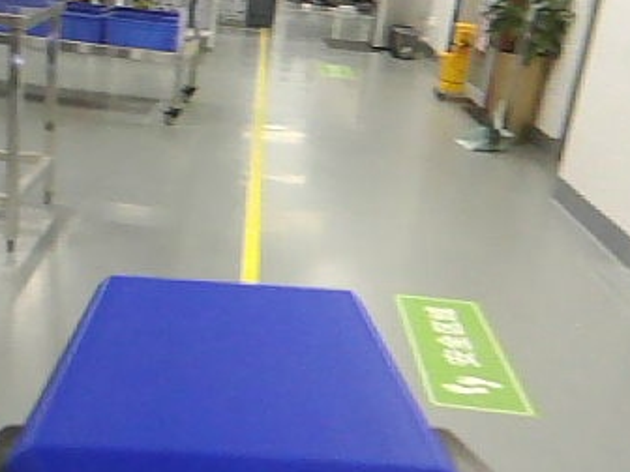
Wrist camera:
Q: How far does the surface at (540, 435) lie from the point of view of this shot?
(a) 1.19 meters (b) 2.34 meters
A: b
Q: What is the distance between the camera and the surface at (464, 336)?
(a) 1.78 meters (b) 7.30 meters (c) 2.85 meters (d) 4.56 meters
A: c
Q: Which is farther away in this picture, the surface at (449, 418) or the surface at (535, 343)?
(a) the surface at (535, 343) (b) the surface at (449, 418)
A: a
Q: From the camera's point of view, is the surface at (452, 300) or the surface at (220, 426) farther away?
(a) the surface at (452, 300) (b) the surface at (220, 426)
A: a
